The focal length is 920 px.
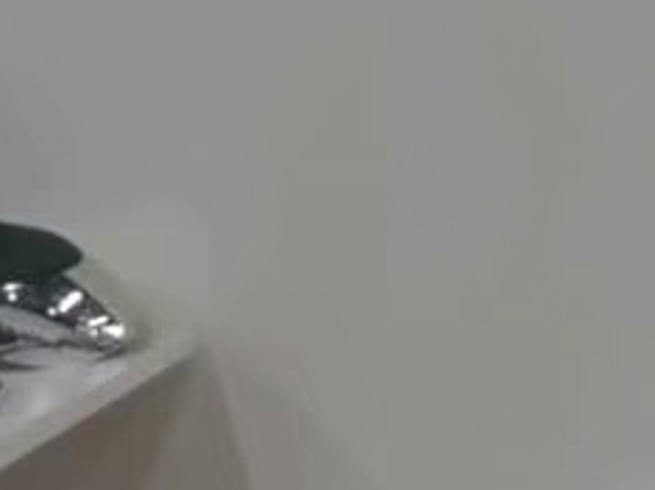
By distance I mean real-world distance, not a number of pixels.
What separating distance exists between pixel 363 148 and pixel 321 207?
2.23 inches

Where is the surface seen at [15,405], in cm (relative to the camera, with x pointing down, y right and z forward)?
(9.8, -18.8, 56.3)

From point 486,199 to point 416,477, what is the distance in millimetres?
230

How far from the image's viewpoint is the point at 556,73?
2.220 feet

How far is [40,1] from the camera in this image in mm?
777

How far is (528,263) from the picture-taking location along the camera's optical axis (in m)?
0.691

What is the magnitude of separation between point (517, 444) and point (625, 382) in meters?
0.097

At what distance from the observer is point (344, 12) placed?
0.713 m

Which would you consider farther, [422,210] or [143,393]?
[143,393]

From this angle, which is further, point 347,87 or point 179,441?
point 179,441

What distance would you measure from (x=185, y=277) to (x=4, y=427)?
267 millimetres

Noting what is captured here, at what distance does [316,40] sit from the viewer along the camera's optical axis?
72.0 cm

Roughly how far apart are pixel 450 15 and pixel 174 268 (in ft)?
0.980

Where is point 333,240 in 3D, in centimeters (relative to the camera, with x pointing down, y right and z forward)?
(-0.2, 0.6, 72.9)

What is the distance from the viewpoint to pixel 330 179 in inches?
28.58

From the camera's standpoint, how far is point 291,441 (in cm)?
75.3

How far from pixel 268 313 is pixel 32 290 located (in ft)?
0.595

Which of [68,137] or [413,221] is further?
[68,137]

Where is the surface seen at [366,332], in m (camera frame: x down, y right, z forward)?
(0.070, 0.032, 0.728)

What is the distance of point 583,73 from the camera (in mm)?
671

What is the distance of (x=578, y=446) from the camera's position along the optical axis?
69.2 cm
